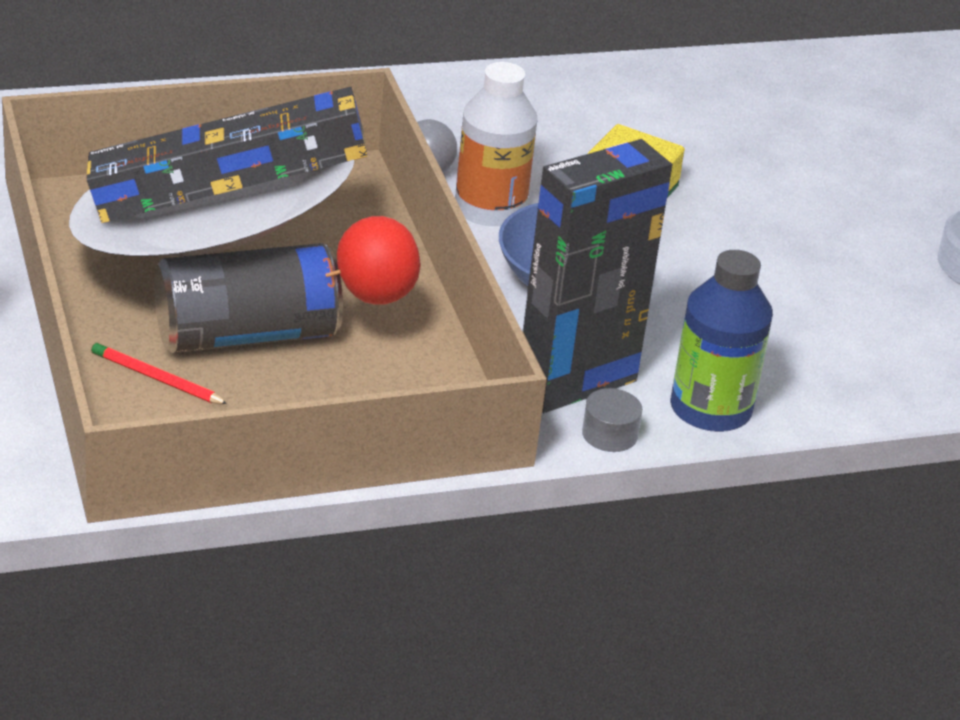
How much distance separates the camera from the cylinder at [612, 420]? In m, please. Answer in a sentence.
It's about 1.54 m away.
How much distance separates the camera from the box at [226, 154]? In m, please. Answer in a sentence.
It's about 1.60 m away.
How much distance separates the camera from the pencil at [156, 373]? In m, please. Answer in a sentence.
It's about 1.56 m away.
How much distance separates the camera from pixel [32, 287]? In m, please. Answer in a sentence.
It's about 1.63 m away.
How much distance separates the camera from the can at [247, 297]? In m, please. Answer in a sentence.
It's about 1.56 m away.
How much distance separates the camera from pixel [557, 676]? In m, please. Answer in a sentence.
It's about 2.30 m away.
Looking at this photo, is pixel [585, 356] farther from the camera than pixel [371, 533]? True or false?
false
